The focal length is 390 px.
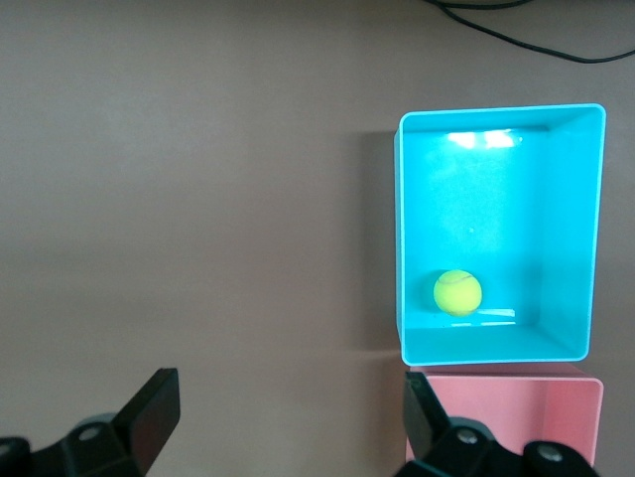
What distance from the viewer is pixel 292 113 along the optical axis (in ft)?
1.79

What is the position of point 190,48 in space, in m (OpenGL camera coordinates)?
(-0.182, 0.269, -0.535)

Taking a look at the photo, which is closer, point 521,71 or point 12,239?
point 521,71

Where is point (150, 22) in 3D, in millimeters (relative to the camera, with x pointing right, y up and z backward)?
(-237, 304, -531)

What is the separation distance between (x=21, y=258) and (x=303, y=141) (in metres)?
0.48

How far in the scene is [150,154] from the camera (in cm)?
56.1

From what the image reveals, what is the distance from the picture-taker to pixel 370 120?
0.54 meters

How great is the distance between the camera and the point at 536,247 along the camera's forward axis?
1.856 ft

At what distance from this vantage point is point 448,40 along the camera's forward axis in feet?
1.72

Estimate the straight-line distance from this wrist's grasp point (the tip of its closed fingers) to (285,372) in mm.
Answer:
473

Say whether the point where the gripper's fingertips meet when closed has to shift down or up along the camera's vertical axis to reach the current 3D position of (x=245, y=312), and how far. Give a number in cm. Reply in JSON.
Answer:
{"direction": "down", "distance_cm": 5.3}

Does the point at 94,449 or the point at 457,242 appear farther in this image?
the point at 457,242

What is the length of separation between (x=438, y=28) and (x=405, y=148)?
16.6 centimetres

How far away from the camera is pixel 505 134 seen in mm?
541

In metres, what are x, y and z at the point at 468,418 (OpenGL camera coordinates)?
(0.225, -0.270, -0.576)

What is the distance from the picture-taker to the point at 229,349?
0.61 meters

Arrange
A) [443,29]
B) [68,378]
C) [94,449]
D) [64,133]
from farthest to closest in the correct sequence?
[68,378]
[64,133]
[443,29]
[94,449]

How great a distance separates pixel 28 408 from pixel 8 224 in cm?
31.1

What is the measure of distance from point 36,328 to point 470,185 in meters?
0.71

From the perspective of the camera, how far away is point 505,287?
579mm

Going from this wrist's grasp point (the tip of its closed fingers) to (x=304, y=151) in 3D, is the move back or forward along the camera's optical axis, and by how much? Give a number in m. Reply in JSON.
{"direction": "forward", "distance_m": 0.390}

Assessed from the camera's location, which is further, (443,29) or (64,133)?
(64,133)

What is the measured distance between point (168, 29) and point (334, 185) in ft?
1.05

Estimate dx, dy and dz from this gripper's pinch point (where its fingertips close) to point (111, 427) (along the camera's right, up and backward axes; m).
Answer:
(-0.051, 0.004, 0.051)

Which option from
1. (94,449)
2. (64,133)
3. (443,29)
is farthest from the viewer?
(64,133)

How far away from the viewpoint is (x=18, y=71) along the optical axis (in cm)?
54.8

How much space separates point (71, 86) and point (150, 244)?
25.1cm
